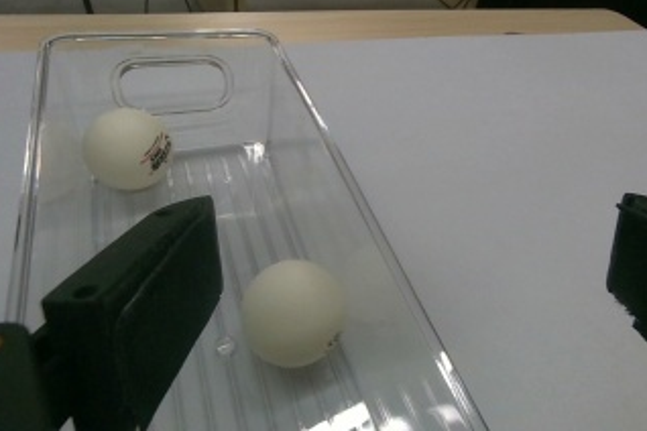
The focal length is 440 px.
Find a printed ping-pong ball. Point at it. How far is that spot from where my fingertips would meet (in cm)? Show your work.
Where the fingertips would meet: at (410, 212), depth: about 11.2 cm
Printed ping-pong ball: at (127, 139), depth: about 20.1 cm
Ahead = object depth - fingertip depth = 20.1 - 11.2 = 8.9 cm
Right of the fingertips: about -12.1 cm
Down from the fingertips: about -2.8 cm
Straight-line distance = sqrt(ahead^2 + right^2 + down^2) = sqrt(8.9^2 + (-12.1)^2 + (-2.8)^2) = 15.3 cm
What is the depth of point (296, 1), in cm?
144.9
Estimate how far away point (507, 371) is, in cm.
19.3
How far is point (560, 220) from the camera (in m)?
0.269
